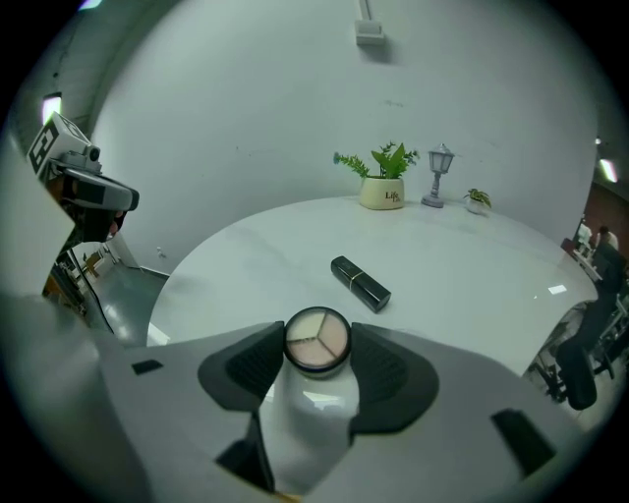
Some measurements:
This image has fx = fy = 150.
**the depth at the round compact seen at [317, 338]?**
Approx. 0.110 m.

**distance camera the black lipstick tube seen at [361, 284]**
Approx. 0.144 m.

**depth check: the point at [297, 135] vs the point at [293, 237], which is farther**
The point at [297, 135].

